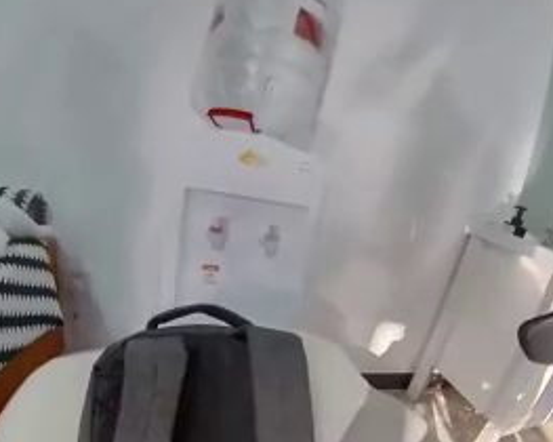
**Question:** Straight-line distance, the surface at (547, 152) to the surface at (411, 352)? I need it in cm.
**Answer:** 105.2 cm

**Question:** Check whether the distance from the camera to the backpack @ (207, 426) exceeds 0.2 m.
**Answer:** yep

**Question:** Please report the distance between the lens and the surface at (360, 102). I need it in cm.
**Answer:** 92.3 cm

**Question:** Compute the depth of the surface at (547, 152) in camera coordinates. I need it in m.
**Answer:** 1.145 m

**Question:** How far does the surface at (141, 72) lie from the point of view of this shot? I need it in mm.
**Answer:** 781 mm

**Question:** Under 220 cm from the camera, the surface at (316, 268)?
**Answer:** yep

